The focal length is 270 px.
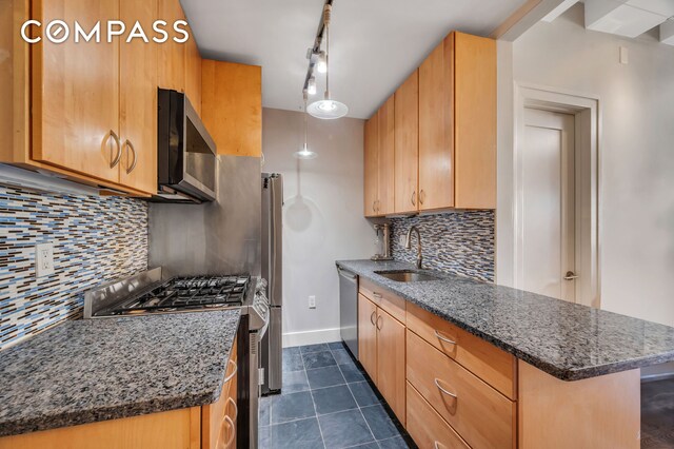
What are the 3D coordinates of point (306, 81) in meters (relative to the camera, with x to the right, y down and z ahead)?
(-0.23, -1.08, 2.05)

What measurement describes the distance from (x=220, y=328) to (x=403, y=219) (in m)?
2.21

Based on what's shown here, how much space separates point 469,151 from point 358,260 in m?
1.69

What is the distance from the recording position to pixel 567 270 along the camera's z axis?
1936mm

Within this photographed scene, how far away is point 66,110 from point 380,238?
109 inches

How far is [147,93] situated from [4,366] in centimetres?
97

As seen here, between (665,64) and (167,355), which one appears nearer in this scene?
(167,355)

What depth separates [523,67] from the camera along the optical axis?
1742 mm

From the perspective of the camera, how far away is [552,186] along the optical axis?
75.5 inches

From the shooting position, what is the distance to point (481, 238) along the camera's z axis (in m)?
1.75

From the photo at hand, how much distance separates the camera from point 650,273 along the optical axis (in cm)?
197

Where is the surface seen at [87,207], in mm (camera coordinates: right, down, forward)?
(-1090, -76, 1181)

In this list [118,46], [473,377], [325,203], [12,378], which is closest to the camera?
[12,378]

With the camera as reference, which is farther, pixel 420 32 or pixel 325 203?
pixel 325 203

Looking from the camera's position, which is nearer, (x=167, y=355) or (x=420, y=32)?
(x=167, y=355)

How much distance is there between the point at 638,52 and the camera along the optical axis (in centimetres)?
199

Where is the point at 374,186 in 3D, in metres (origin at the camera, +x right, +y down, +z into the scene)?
(0.39, -0.40, 2.79)

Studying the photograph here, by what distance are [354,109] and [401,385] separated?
2461 millimetres

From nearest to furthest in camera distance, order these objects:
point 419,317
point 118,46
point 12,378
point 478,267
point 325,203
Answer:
point 12,378, point 118,46, point 419,317, point 478,267, point 325,203

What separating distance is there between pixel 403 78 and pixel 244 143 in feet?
4.49

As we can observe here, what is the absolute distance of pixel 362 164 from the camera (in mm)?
3100

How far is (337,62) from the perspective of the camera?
200 centimetres

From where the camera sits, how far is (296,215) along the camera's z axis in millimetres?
2887
